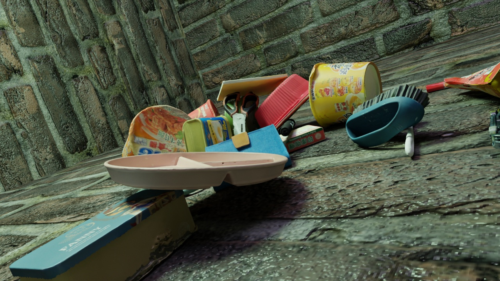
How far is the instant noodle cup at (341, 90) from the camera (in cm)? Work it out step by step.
Opposite edges: (308, 91), (382, 91)
True size across the view ≈ 15.1 cm
Apparent size = 382 − 308 = 74 px
Focal length ≈ 360 px
Distance = focal length × true size / apparent size = 360 × 15.1 / 74 = 73.5 cm
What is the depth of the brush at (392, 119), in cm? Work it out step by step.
Opposite edges: (349, 137), (426, 92)
True size across the view ≈ 12.8 cm
Apparent size = √((426 − 349)² + (137 − 92)²) = 89 px
Distance = focal length × true size / apparent size = 360 × 12.8 / 89 = 51.8 cm
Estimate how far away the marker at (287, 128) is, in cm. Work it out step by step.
Opposite edges: (294, 119), (279, 134)
True size across the view ≈ 3.9 cm
Apparent size = √((294 − 279)² + (134 − 119)²) = 21 px
Distance = focal length × true size / apparent size = 360 × 3.9 / 21 = 66.9 cm
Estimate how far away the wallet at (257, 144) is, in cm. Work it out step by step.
Opposite edges: (213, 188), (291, 162)
True size across the view ≈ 13.7 cm
Apparent size = √((291 − 213)² + (188 − 162)²) = 82 px
Distance = focal length × true size / apparent size = 360 × 13.7 / 82 = 60.1 cm
